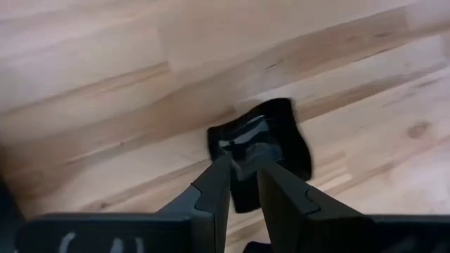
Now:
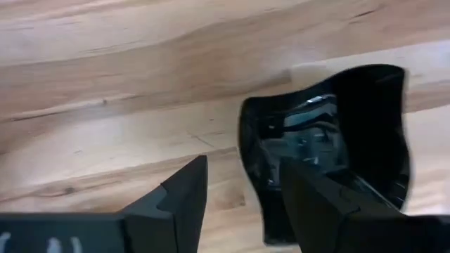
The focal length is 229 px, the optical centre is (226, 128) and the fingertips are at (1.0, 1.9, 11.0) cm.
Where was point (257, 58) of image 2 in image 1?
[212, 102]
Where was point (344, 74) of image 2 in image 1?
[260, 105]
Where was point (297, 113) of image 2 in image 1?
[243, 130]
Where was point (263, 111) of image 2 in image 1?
[221, 133]
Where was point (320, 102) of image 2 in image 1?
[257, 121]
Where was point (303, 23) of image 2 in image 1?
[236, 77]
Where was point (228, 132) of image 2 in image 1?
[202, 149]
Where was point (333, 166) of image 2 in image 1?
[273, 160]
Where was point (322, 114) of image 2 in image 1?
[260, 128]
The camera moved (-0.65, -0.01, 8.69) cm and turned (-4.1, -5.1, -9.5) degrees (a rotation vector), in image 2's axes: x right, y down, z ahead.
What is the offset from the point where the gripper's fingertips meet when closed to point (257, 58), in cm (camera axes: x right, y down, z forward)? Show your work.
Match in image 1: (212, 102)
Lens distortion: small
With the camera's turn undone = (212, 102) rotated by (4.1, 5.1, 9.5) degrees = (238, 85)
Disparity in y = 85 - 58 = 27 px
Pixels from centre = 85 - 128 = -43 px
Depth = (focal length × move down - pixels from centre × move ahead) / disparity = (229 × (-0.01) - (-43) × 8.69) / 27 = (-2.29 - (-373.67)) / 27 = 371.38 / 27 = 13.8 cm
Right of the camera = (x - centre x) × depth / focal length = (257 - 226) × 13.8 / 229 = 1.9 cm
Down from the camera = (y - centre y) × depth / focal length = (58 - 128) × 13.8 / 229 = -4.2 cm
From the fingertips = (right, down, depth) - fingertips = (1.9, -4.2, 13.8) - (1.0, 1.9, 11.0) = (0.9, -6.1, 2.8) cm
Between the fingers? no
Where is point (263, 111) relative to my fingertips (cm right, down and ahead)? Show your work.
Match in image 1: (221, 133)
Lens distortion: small
With the camera's turn undone = (221, 133) rotated by (4.1, 5.1, 9.5) degrees = (242, 117)
Disparity in x = 242 - 263 = -21 px
Pixels from centre = 242 - 226 = 16 px
Depth = (focal length × move right - pixels from centre × move ahead) / disparity = (229 × (-0.65) - 16 × 8.69) / (-21) = (-148.85 - 139.04) / (-21) = -287.89 / (-21) = 13.7 cm
Right of the camera = (x - centre x) × depth / focal length = (263 - 226) × 13.7 / 229 = 2.2 cm
Down from the camera = (y - centre y) × depth / focal length = (111 - 128) × 13.7 / 229 = -1.0 cm
From the fingertips = (right, down, depth) - fingertips = (2.2, -1.0, 13.7) - (1.0, 1.9, 11.0) = (1.2, -2.9, 2.7) cm
Between the fingers? no
